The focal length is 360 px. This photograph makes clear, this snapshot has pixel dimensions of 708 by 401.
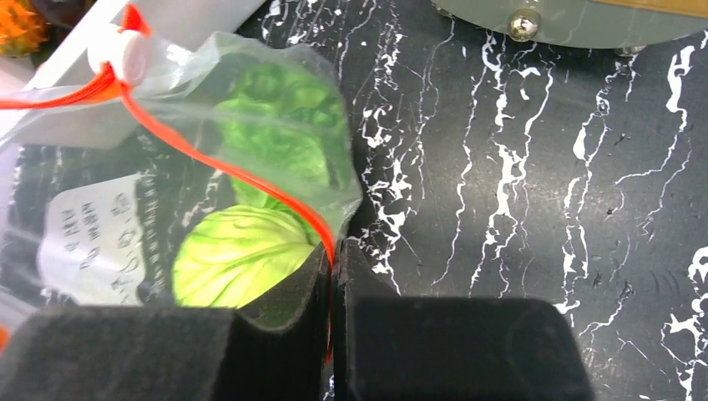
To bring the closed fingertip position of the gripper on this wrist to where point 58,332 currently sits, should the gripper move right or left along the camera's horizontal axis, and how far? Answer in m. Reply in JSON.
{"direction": "left", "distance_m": 0.019}

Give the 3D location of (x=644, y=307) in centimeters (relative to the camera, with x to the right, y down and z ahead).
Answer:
(23.2, 8.3, 28.6)

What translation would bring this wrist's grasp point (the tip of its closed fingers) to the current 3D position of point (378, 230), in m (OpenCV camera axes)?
(0.032, 0.009, 0.213)

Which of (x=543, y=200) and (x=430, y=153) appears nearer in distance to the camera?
(x=543, y=200)

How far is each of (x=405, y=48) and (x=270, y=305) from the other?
1.100 feet

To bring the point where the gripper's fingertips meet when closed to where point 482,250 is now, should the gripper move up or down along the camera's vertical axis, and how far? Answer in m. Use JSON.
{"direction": "down", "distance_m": 0.025}

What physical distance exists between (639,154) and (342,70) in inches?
10.96

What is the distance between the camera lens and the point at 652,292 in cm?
28.5

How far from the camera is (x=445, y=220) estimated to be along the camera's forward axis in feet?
1.116

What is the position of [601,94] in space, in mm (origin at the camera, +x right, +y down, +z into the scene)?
(207, -92, 301)

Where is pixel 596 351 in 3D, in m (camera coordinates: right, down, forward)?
(0.200, 0.122, 0.296)

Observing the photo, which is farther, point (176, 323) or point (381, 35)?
point (381, 35)

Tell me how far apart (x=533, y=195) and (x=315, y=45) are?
0.886ft

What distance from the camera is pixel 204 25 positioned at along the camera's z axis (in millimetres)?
384

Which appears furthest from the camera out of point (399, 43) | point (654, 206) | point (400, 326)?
point (399, 43)

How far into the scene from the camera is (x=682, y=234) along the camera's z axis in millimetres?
280

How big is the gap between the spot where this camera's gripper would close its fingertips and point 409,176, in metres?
0.217

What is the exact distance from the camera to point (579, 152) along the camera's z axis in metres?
0.305

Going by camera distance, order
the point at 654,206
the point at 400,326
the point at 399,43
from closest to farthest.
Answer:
the point at 400,326
the point at 654,206
the point at 399,43

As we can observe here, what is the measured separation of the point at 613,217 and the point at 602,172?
38 millimetres

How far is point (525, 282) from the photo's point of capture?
31.6 centimetres

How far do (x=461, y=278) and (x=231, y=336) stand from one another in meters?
0.319

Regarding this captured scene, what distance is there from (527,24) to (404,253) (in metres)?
0.215

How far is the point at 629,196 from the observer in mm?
292

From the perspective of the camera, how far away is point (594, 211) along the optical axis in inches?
11.80

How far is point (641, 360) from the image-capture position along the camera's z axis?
0.286 meters

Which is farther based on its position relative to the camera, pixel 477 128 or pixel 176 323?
pixel 477 128
